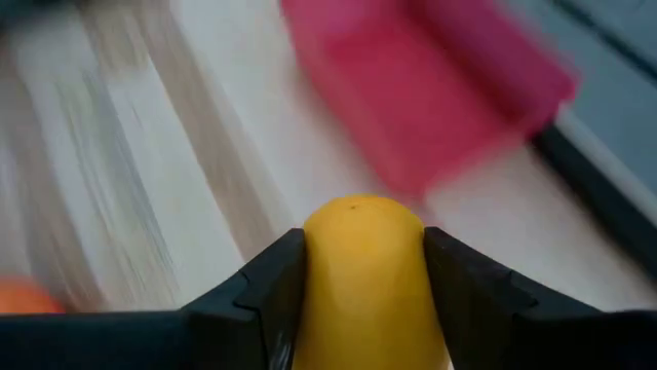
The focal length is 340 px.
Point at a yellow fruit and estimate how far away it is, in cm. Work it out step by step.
Pixel: (359, 272)
Endpoints: (306, 282), (429, 282)
Size in the image = 429 - 306 = 123 px
True size: about 3.4 cm
Distance = focal length * true size / size in the image = 340 * 3.4 / 123 = 9.4 cm
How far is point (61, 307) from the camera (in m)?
0.22
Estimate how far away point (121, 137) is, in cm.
26.9
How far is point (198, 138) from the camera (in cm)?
26.7
